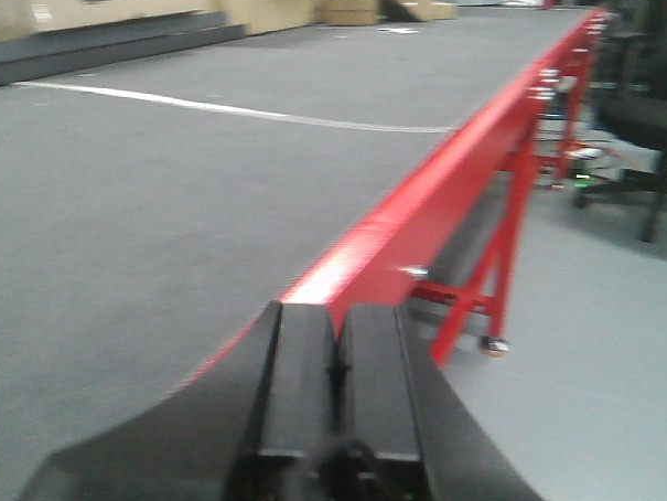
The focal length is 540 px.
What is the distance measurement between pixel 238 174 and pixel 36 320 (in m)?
0.279

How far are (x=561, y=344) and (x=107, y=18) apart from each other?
5.125ft

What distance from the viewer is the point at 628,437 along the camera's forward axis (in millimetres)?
1402

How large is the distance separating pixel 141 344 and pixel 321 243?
165 mm

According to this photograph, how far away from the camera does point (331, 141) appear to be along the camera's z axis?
26.76 inches

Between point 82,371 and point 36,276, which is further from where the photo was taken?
point 36,276

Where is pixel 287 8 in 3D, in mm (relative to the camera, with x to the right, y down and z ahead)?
(-163, -850, 1897)

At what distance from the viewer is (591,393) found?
154.2 centimetres

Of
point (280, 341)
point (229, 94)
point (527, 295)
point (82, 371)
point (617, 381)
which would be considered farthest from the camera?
point (527, 295)

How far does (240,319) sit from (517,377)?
141.2cm

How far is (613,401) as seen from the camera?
59.60 inches

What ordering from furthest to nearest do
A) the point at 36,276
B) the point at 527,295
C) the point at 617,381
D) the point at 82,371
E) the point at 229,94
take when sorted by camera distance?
the point at 527,295 > the point at 617,381 > the point at 229,94 > the point at 36,276 > the point at 82,371

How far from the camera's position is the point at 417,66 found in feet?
3.565

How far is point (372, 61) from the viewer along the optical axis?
4.092 feet

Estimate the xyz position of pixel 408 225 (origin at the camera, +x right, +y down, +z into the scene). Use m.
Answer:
(0.066, -0.022, 0.487)

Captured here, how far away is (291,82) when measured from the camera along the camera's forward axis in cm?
108.1

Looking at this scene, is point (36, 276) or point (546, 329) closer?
point (36, 276)

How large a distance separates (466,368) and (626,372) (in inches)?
17.75

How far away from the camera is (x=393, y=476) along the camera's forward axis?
0.074 meters

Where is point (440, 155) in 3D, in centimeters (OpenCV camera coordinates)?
(12.2, -10.9, 62.7)

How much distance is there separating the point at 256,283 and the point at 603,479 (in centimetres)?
122.2

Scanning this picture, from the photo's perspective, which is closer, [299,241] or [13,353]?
[13,353]

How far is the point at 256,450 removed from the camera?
79mm
